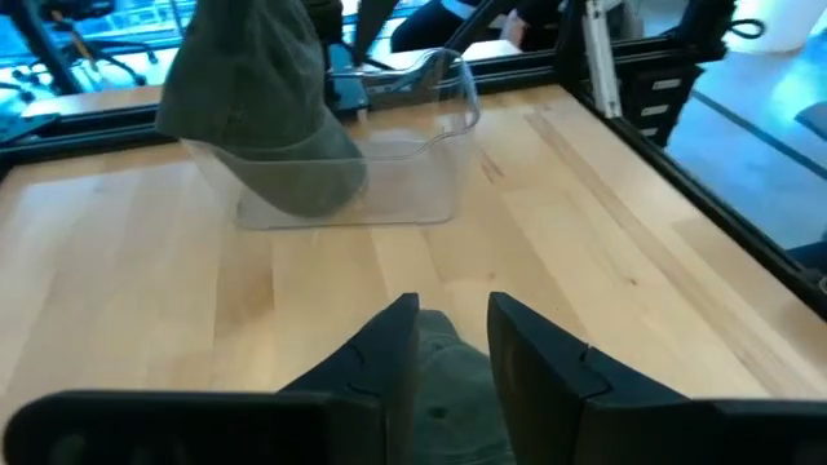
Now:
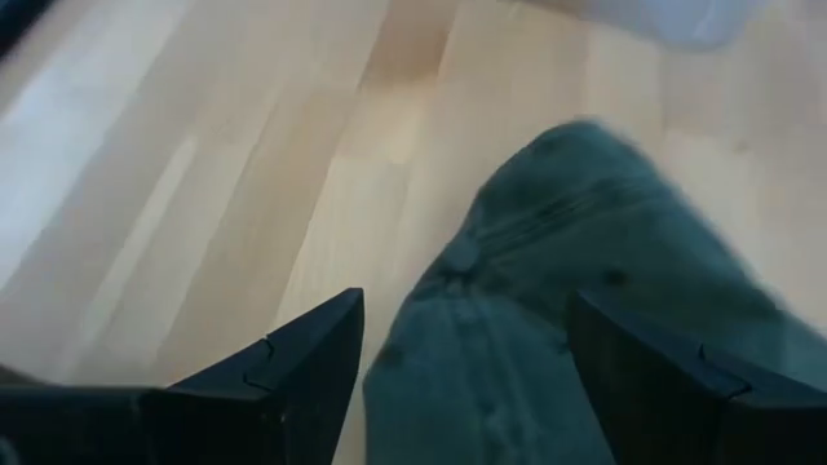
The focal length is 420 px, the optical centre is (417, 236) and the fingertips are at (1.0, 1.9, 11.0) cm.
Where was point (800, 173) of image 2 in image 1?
[531, 279]
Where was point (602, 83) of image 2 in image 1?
[392, 265]
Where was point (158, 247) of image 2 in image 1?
out of view
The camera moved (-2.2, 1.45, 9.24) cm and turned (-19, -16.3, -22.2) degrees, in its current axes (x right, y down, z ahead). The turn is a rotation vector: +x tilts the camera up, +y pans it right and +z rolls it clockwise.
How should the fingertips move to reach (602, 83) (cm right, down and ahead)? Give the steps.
Match in image 1: (392, 265)
Lens distortion: small
Without the rotation = (392, 265) rotated by (19, 16.3, 22.2) degrees = (531, 137)
Shift in x = 531 - 602 = -71 px
Pixels from centre = 531 - 417 = 114 px
Depth = (focal length * move right - pixels from centre * move ahead) / shift = (420 * (-2.2) - 114 * 9.24) / (-71) = (-924 - 1053.36) / (-71) = -1977.36 / (-71) = 27.9 cm
Right of the camera = (x - centre x) * depth / focal length = (602 - 417) * 27.9 / 420 = 12.3 cm
Down from the camera = (y - centre y) * depth / focal length = (83 - 236) * 27.9 / 420 = -10.2 cm
From the fingertips = (right, down, depth) - fingertips = (12.3, -10.2, 27.9) - (1.0, 1.9, 11.0) = (11.3, -12.1, 16.9) cm
Between the fingers? no
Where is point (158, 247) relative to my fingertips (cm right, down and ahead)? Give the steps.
Match in image 1: out of view, so can't triangulate
Estimated depth ~ 22.1 cm
Right of the camera ~ -13.8 cm
Down from the camera ~ 0.6 cm
From the fingertips = (right, down, depth) - fingertips = (-13.8, 0.6, 22.1) - (1.0, 1.9, 11.0) = (-14.8, -1.3, 11.1) cm
Between the fingers? no
